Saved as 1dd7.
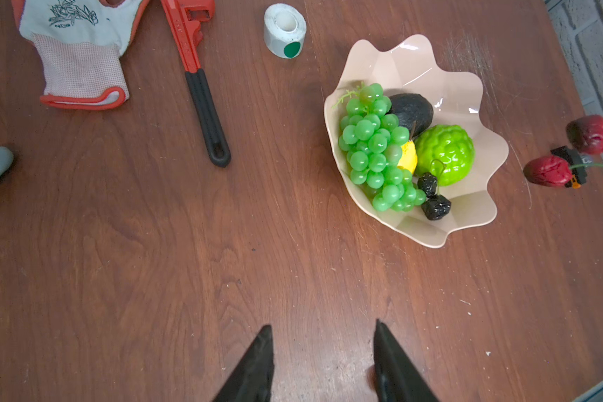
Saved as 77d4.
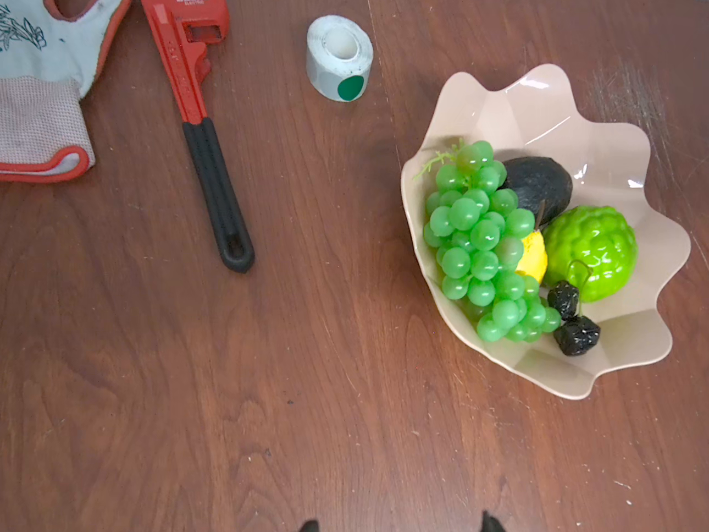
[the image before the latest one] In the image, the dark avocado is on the right.
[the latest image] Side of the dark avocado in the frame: right.
